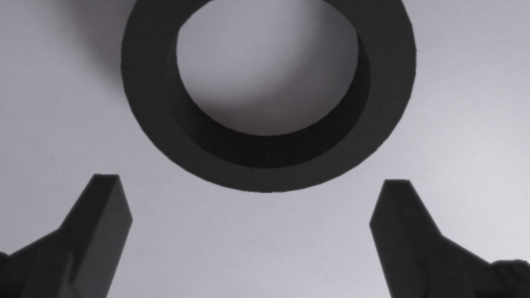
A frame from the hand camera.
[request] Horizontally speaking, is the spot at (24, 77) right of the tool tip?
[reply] No
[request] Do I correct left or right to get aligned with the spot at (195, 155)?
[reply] Left
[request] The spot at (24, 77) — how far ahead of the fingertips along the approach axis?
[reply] ~0.073 meters
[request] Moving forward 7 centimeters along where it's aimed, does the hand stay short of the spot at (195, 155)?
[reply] No
